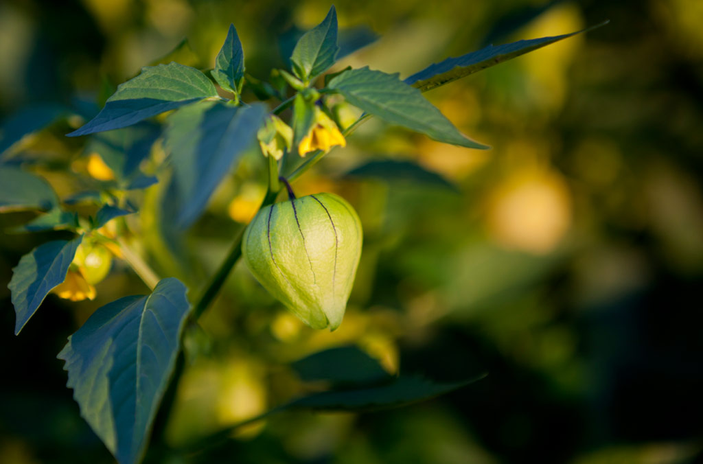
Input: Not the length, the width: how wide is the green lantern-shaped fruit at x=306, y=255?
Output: 0.032 m
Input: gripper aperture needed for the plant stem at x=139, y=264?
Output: 0.005 m
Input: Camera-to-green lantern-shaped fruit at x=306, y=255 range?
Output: 0.179 m
